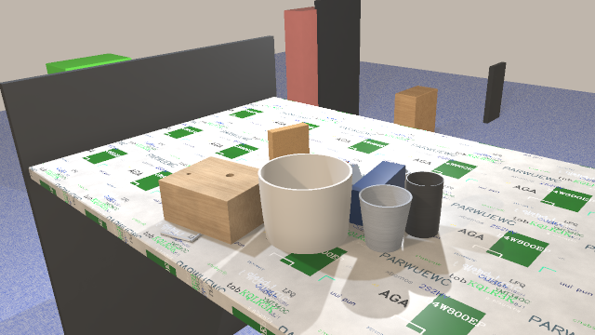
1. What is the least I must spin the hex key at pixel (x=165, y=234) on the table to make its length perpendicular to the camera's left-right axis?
63°
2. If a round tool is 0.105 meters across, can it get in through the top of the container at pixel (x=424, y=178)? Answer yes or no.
no
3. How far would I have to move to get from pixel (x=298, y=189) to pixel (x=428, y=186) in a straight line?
0.203 meters
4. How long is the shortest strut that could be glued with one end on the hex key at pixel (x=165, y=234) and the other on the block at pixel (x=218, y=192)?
0.006 meters
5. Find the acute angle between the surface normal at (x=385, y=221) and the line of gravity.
82°
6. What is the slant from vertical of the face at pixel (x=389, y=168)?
90°
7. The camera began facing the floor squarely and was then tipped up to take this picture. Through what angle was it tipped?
67°
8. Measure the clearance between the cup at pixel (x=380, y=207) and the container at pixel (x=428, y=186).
0.010 meters
